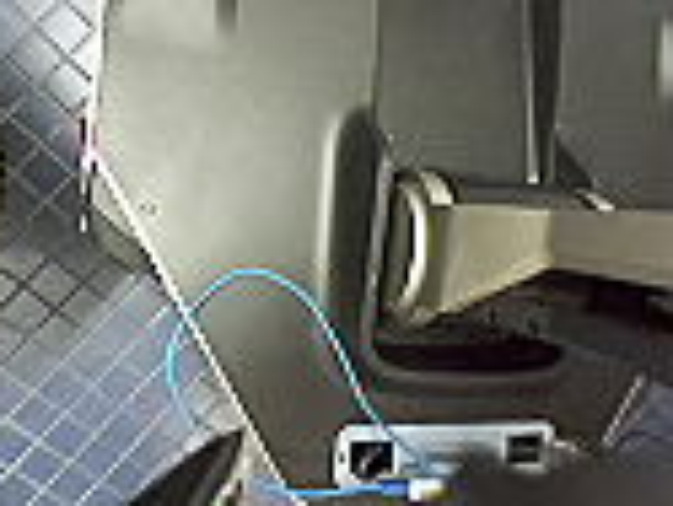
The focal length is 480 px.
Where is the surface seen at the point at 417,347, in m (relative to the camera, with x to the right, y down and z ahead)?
(0.078, 0.092, 0.469)

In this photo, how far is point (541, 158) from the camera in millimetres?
496

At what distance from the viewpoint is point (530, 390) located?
46.6 centimetres

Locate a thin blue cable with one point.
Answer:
[331,336]

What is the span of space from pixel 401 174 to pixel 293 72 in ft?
0.417

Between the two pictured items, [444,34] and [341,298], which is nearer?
[341,298]

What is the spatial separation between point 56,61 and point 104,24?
0.321 metres

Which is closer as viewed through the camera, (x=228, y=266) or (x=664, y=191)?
(x=228, y=266)

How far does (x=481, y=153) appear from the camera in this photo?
0.490 m

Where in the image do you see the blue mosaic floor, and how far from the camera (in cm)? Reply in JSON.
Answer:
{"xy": [13, 379], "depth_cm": 64.5}

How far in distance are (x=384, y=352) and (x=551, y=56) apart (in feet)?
1.092

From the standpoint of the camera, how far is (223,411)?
2.395 feet

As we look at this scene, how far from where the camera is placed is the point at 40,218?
0.628m

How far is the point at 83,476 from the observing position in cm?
68.4

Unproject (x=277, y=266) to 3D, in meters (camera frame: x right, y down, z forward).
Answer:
(-0.049, 0.011, 0.396)

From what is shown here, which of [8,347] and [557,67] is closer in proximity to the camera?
[557,67]

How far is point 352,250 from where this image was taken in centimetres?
39.8

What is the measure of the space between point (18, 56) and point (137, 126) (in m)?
0.375

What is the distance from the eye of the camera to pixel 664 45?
20.23 inches
